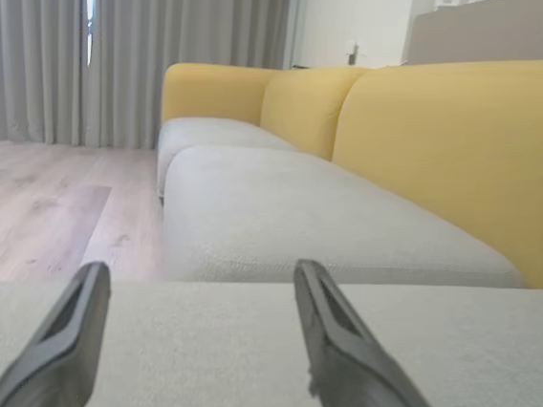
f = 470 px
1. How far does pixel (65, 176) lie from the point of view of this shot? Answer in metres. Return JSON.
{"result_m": 2.465}
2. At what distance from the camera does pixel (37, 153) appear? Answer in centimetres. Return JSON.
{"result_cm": 298.9}
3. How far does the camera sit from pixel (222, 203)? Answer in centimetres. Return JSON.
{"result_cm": 88.5}
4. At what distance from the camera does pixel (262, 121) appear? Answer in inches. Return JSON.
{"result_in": 109.6}
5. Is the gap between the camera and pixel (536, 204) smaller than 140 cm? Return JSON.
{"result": true}
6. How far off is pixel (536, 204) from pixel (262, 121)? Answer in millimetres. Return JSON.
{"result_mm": 2055}
